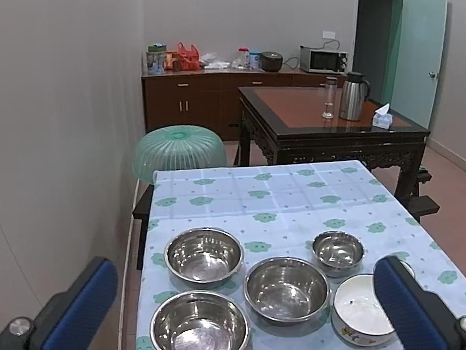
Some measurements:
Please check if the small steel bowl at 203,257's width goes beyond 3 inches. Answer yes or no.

Yes

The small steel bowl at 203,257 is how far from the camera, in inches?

28.8 inches

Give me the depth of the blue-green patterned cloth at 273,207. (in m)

0.927 meters

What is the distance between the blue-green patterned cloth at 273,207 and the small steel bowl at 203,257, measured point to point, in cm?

29.1 centimeters

